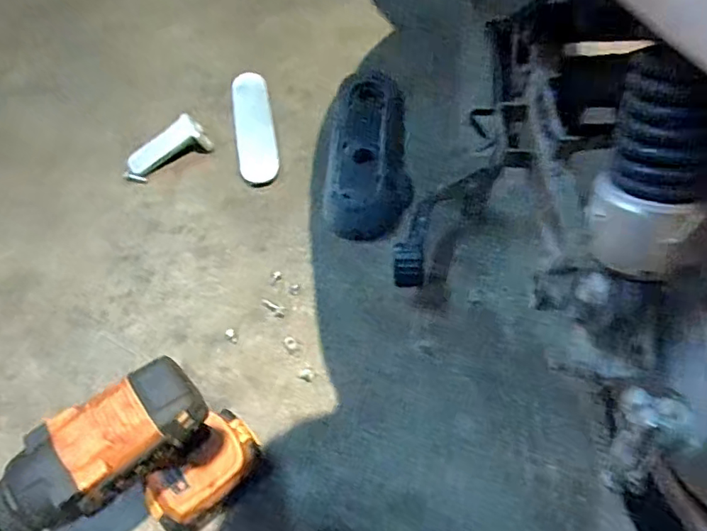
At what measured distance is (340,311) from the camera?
632mm

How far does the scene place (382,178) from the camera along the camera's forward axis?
70.9cm

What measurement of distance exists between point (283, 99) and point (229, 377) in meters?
0.452

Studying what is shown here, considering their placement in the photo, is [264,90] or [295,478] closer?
[295,478]

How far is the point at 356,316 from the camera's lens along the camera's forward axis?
2.060ft

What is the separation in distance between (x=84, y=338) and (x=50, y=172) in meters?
0.296

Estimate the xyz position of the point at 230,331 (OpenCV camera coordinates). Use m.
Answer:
(-0.144, 0.076, 0.616)

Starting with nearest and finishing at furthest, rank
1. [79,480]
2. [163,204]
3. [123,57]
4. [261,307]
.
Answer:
[79,480]
[261,307]
[163,204]
[123,57]

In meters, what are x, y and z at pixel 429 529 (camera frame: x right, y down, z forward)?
(0.074, 0.257, 0.515)

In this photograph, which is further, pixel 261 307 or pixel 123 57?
pixel 123 57

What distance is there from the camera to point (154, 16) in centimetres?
98.6

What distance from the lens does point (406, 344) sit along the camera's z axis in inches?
24.11

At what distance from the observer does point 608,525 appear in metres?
0.505

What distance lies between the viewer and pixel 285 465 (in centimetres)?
54.1

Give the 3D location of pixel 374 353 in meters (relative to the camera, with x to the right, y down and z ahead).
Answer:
(0.024, 0.101, 0.606)

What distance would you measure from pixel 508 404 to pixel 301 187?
0.394m

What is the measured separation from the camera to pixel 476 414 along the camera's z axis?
568 millimetres

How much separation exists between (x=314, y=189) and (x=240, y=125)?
0.170 m

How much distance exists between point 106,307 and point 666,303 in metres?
0.593

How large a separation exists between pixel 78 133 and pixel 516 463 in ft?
2.514

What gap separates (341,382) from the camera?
587 mm

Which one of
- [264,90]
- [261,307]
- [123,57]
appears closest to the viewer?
[261,307]

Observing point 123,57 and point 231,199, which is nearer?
point 231,199
